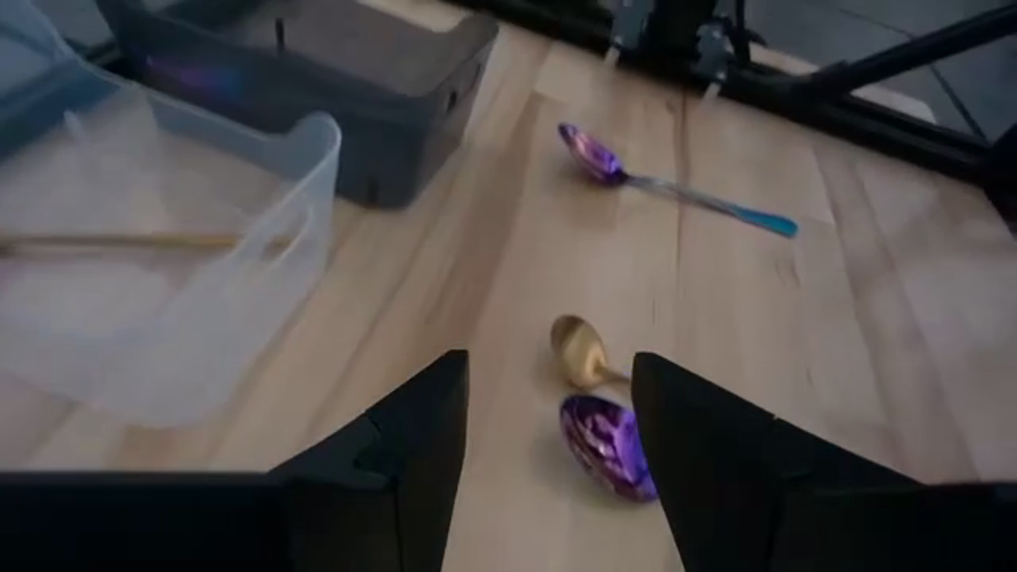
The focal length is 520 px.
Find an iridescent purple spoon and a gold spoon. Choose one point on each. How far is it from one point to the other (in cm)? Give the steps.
Iridescent purple spoon: pixel (598, 421), depth ≈ 22.6 cm
Gold spoon: pixel (577, 343), depth ≈ 26.2 cm
Difference across the image ≈ 3.1 cm
Depth difference = 26.2 − 22.6 = 3.6 cm
Distance = √(difference across the image² + depth difference²) = √(3.1² + 3.6²) = 4.8 cm
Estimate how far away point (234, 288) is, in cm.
25.7
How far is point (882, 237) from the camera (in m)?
0.432
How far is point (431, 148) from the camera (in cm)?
30.7
